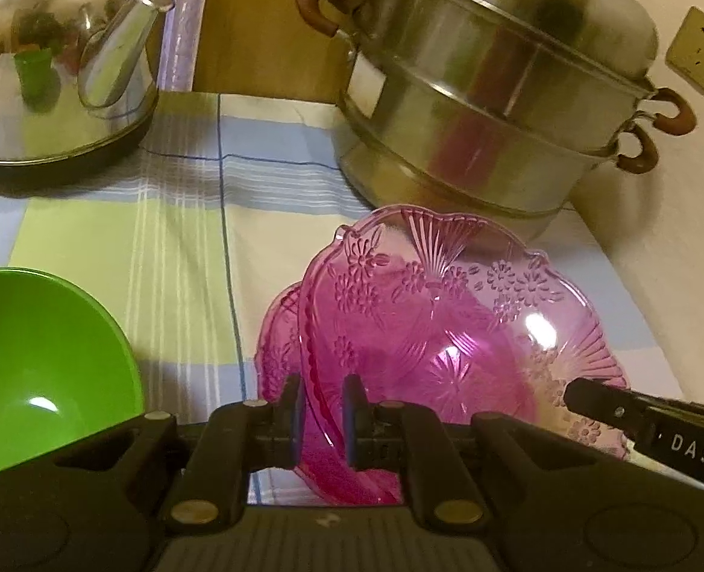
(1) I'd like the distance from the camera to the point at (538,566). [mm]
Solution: 47 mm.
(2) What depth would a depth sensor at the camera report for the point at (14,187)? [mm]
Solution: 296 mm.
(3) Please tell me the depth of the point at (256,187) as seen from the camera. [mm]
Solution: 400 mm.
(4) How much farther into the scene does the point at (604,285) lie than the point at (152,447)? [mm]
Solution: 403 mm.
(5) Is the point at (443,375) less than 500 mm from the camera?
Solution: Yes.
